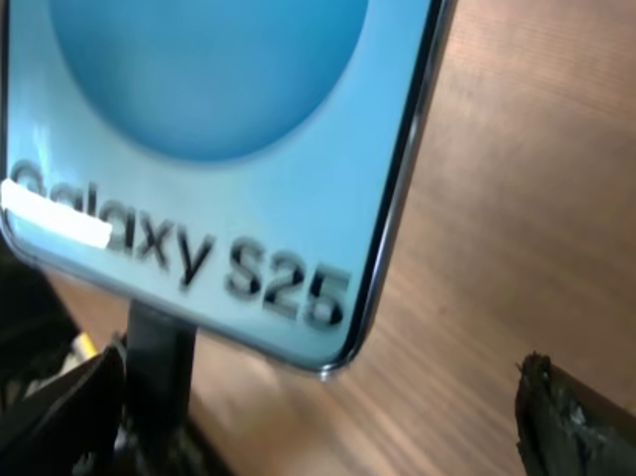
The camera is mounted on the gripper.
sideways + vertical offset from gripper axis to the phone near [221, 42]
Left: 0.5 in and up: 2.4 in

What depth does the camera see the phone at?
Approx. 2.7 in

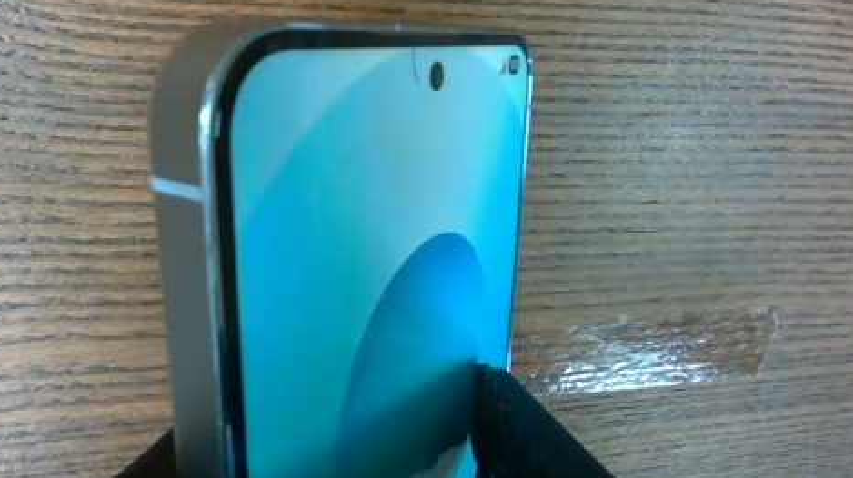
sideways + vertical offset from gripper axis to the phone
Left: 0.1 in and up: 2.0 in

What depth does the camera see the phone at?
Approx. 2.4 in

